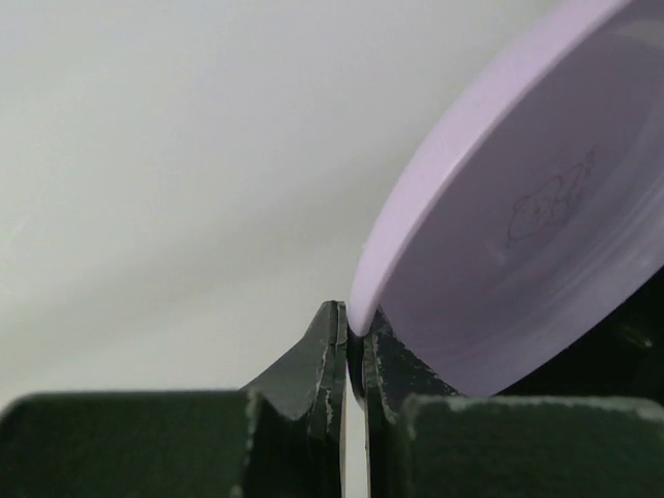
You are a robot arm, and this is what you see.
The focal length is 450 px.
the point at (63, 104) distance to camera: 14 inches
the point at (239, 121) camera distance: 15 inches
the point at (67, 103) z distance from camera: 14 inches
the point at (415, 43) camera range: 16 inches
